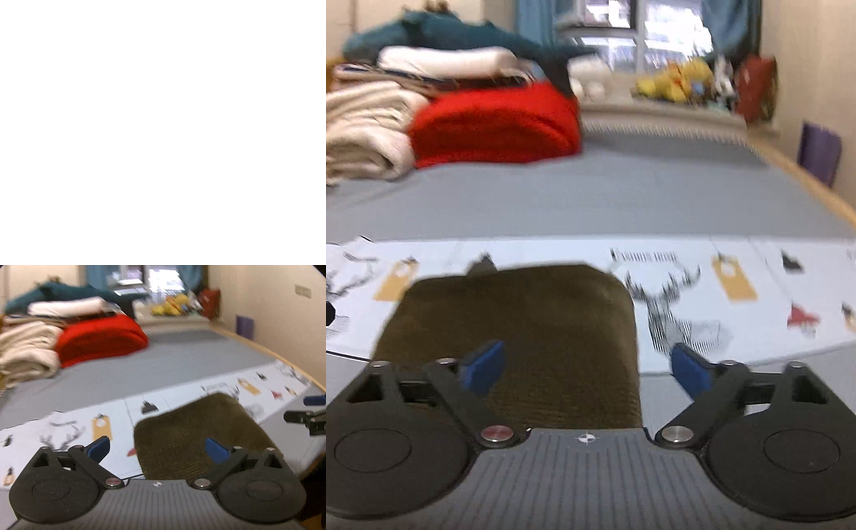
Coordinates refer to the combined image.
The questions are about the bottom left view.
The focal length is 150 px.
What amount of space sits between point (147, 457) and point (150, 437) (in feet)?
0.165

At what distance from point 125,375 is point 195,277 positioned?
1.868 metres

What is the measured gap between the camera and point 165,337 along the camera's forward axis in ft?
4.190

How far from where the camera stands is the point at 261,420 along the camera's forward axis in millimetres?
431

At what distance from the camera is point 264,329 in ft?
3.848

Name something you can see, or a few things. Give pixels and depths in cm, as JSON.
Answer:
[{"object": "olive-brown corduroy pants", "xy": [195, 434], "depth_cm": 33.6}, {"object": "white patterned sheet", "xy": [114, 416], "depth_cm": 50.3}]

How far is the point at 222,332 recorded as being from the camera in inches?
54.29

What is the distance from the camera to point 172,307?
1.490m

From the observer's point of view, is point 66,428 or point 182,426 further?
point 66,428

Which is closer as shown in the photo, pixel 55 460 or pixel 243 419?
pixel 55 460

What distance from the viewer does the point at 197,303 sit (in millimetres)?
1489

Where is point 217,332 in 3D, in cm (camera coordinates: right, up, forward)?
(64.5, 75.6, 144.1)

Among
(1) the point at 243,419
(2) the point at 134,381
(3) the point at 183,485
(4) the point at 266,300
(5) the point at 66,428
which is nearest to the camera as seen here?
(3) the point at 183,485

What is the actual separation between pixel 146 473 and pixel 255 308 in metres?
1.820

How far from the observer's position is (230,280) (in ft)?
3.974

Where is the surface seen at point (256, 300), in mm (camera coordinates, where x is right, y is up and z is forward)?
(1058, 1104, 1103)

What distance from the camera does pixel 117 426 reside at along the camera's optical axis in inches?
18.20

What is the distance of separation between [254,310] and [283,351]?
55.9cm
